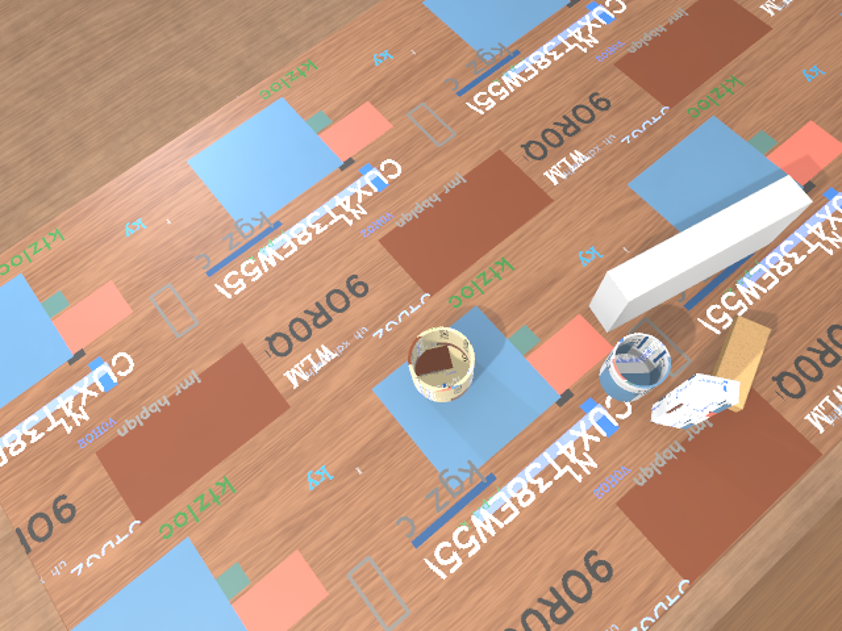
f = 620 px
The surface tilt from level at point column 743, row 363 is 0°.
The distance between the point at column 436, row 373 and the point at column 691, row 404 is 184 millimeters.
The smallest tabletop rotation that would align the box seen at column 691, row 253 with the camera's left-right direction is 28°.
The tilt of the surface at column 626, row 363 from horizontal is 0°.
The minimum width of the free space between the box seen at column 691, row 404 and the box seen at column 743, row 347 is 17 millimeters.
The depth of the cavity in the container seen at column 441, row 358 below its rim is 36 millimeters.
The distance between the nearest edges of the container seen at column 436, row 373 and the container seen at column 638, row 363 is 96 millimeters.
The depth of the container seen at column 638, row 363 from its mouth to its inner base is 42 millimeters.
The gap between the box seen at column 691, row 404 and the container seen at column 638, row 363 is 8 millimeters.
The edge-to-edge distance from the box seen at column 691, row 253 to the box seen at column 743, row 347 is 39 millimeters.
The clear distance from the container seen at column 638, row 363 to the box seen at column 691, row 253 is 18 millimeters.
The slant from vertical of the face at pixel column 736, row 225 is 90°.
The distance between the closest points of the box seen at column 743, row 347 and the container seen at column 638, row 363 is 40 millimeters.
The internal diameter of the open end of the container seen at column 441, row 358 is 44 millimeters.
